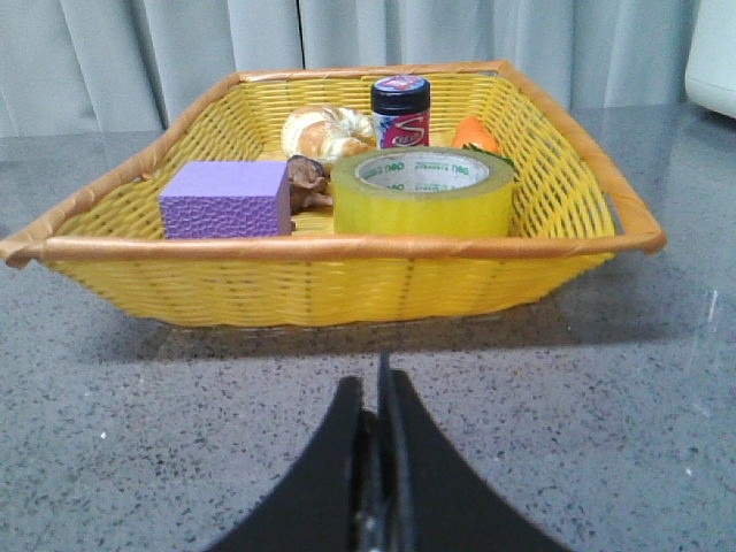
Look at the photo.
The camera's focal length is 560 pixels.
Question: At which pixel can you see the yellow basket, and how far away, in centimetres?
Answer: column 332, row 277, 25.8 cm

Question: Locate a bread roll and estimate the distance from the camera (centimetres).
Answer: column 326, row 129, 48.1 cm

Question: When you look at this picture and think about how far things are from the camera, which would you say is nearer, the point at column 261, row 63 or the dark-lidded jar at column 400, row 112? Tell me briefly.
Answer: the dark-lidded jar at column 400, row 112

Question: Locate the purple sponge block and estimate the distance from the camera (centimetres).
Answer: column 223, row 197, 29.1 cm

